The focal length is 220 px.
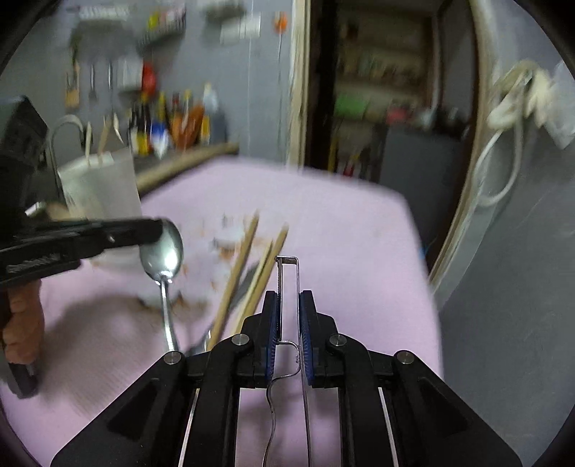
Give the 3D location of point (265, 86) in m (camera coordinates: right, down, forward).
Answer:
(-0.071, -0.558, 0.664)

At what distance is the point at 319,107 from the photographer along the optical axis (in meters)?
1.305

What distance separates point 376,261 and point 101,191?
0.300 metres

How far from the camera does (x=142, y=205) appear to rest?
0.346 m

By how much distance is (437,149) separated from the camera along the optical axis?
33.61 inches

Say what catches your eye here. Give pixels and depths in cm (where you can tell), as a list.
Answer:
- thin bent-wire metal peeler (288, 287)
- shiny steel spoon (162, 252): 13.9 cm

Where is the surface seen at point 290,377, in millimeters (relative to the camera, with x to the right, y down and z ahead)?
(3, 96, 133)

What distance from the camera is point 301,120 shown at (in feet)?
2.376

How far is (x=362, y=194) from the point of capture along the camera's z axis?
0.407 m

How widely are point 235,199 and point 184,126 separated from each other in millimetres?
584

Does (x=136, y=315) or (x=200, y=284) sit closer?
(x=136, y=315)

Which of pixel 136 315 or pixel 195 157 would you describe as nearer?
pixel 136 315

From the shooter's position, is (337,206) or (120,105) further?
(120,105)

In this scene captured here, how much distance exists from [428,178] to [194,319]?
1.200 meters

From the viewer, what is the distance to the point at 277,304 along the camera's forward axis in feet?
0.374

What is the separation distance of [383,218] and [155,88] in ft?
3.653

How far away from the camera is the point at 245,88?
26.98 inches

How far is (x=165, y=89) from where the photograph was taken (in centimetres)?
76.0
